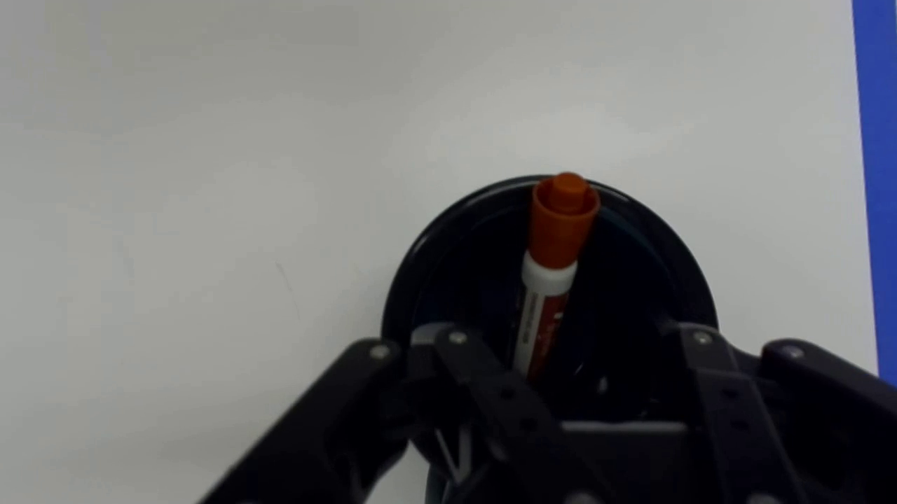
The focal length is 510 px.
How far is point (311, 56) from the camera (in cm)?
24.4
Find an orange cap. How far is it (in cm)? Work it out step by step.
Location: (565, 198)
Opposite edges: (559, 268), (568, 172)
Size in pixels = √((568 - 559)² + (268 - 172)²) = 96 px
Real size ≈ 2.7 cm
Distance = focal length · real size / size in pixels = 510 · 2.7 / 96 = 14.3 cm
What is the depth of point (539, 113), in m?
0.248
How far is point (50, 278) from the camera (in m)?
0.238
